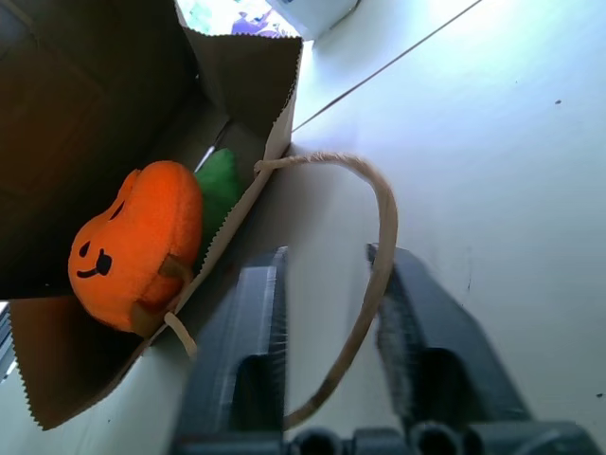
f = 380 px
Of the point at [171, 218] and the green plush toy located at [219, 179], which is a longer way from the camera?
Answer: Farther: the green plush toy located at [219, 179]
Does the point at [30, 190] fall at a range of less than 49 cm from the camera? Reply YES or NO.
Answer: YES
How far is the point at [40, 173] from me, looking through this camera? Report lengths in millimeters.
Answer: I'd say 254 mm.
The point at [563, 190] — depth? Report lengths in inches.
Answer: The point at [563, 190] sits about 4.6 in away.
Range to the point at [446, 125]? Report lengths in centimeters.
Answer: 17.2 cm or so.
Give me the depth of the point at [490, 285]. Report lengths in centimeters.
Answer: 11.7 cm.
